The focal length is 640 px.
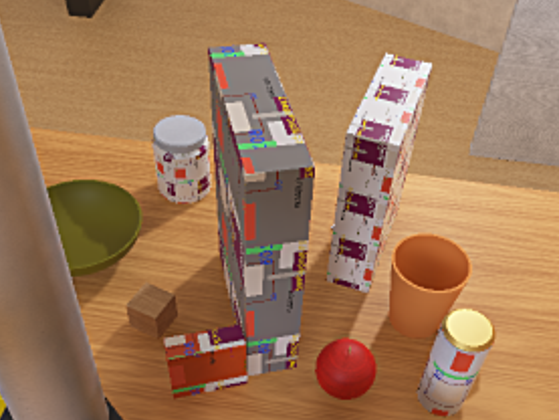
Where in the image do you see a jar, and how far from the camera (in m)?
[182, 158], 0.864 m

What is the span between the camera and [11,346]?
38.1cm

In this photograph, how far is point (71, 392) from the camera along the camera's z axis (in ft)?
1.43

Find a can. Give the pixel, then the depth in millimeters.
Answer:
(455, 360), 609 millimeters

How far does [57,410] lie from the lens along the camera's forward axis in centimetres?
43.7

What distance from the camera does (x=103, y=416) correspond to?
1.617ft

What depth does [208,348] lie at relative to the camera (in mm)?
650
